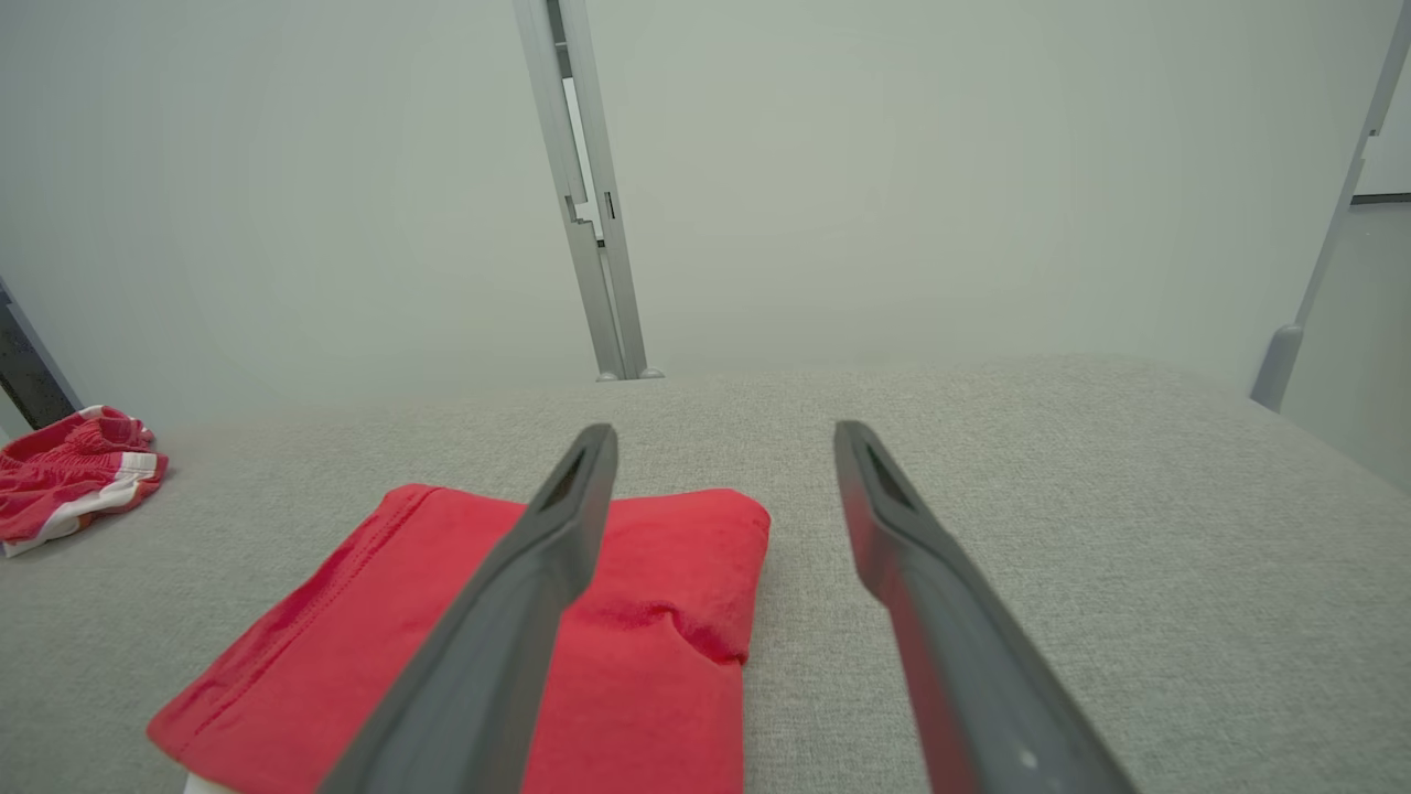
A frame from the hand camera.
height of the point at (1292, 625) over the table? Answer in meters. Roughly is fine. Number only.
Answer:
0.00
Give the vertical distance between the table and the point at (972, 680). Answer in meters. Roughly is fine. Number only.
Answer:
0.15
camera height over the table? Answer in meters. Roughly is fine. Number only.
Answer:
0.21
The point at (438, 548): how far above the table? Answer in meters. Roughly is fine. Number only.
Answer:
0.03
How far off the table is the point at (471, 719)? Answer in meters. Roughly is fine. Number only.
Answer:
0.15
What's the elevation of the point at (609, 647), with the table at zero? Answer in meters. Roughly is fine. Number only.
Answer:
0.03
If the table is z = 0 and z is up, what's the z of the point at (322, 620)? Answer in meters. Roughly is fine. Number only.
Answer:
0.03
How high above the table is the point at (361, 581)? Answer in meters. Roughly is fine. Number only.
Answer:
0.03
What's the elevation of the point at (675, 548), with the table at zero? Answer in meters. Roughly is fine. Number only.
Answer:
0.04
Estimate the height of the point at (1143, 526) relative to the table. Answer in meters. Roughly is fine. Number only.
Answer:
0.00
